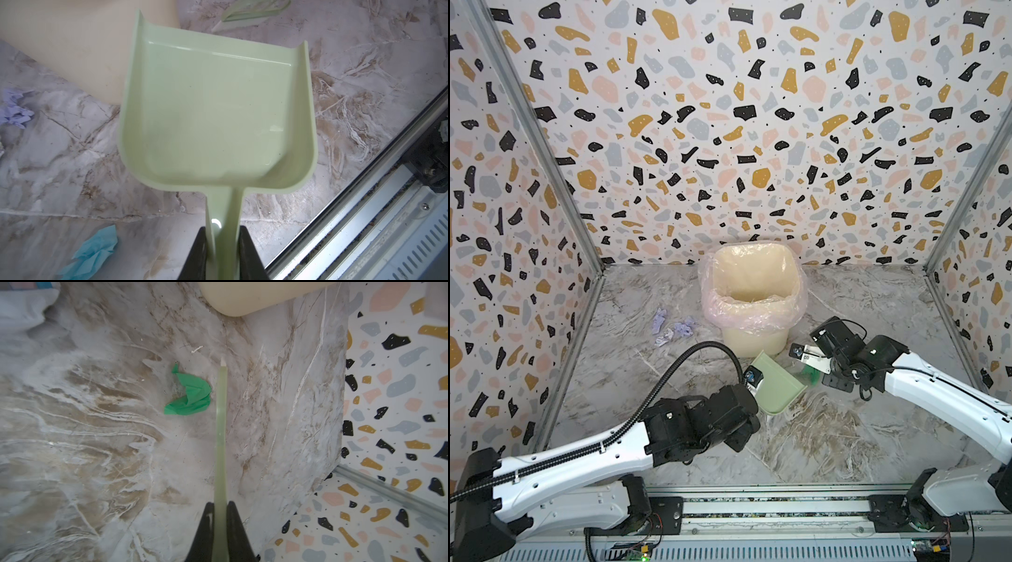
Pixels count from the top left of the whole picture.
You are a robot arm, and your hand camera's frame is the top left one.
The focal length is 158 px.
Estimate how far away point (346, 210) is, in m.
0.245
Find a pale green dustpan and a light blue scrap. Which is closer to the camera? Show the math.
Pale green dustpan: pixel (213, 108), depth ≈ 12.2 cm
Light blue scrap: pixel (93, 252), depth ≈ 22.0 cm
Depths: 12.2 < 22.0
Closer: pale green dustpan
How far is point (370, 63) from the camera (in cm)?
29.6
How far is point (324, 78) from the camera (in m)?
0.289
